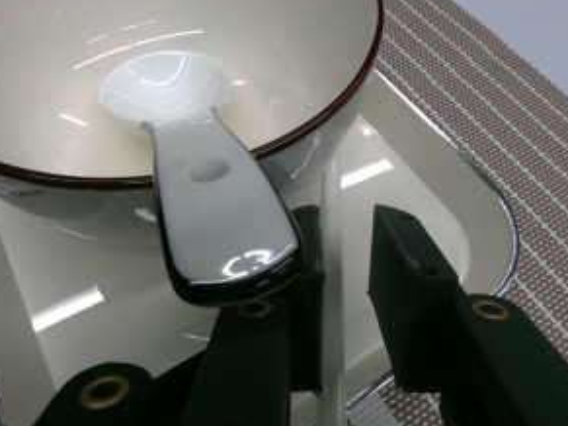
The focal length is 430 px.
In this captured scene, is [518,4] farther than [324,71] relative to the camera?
Yes

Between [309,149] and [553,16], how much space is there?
209 mm

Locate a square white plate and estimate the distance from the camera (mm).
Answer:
[461,221], 146 mm

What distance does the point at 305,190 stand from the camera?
15.0 centimetres

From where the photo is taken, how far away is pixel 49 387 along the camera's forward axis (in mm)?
119

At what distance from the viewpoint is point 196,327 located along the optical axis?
0.128 metres

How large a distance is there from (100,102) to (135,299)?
65 millimetres

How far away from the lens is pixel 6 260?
0.137 metres

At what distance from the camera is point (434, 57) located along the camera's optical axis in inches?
7.68

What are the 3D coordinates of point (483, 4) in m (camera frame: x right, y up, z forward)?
(0.106, 0.111, 0.219)

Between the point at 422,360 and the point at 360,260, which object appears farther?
the point at 360,260

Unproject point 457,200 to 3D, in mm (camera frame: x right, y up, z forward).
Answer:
(62, 4, 146)

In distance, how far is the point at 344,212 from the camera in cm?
14.9

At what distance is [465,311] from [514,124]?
0.463ft

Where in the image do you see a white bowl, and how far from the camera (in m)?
(22, 67), 0.125 m

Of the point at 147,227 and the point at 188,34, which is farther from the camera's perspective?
the point at 188,34

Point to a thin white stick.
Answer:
(330, 301)

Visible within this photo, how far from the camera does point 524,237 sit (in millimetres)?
149

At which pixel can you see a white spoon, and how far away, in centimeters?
[207, 192], 6.1 centimeters

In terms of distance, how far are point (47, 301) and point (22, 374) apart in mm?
24

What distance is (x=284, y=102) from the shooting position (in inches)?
5.79
